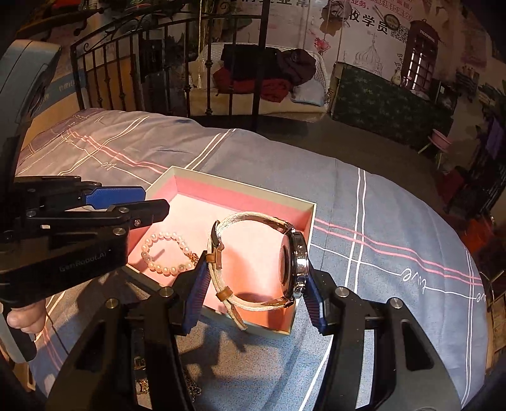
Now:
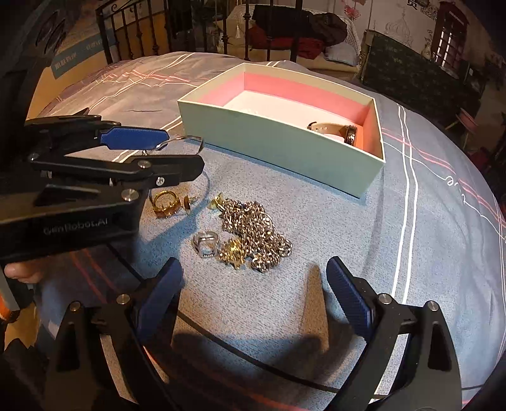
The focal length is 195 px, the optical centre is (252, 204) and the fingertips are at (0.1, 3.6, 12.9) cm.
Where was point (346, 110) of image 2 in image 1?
[284, 219]
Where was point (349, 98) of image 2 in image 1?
[286, 206]
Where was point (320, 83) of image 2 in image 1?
[253, 191]
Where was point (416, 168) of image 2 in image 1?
[362, 276]
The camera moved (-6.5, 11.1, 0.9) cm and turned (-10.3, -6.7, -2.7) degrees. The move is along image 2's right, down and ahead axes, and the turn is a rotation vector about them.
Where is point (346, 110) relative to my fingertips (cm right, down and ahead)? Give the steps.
Match in image 1: (284, 219)
Lens distortion: too large to triangulate
Depth: about 23.4 cm
Right of the camera: about 13.5 cm
Down from the camera: about -13.5 cm
From the fingertips = (right, down, depth) - fingertips = (13.5, -13.5, 23.4) - (0.1, 3.6, 12.9) = (13.4, -17.1, 10.5) cm
Between the fingers? no
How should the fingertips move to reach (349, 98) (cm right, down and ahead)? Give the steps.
Match in image 1: (286, 206)
Lens distortion: too large to triangulate
Depth: about 21.7 cm
Right of the camera: about 13.5 cm
Down from the camera: about -14.6 cm
From the fingertips = (right, down, depth) - fingertips = (13.5, -14.6, 21.7) - (0.1, 3.6, 12.9) = (13.4, -18.2, 8.8) cm
Between the fingers? no
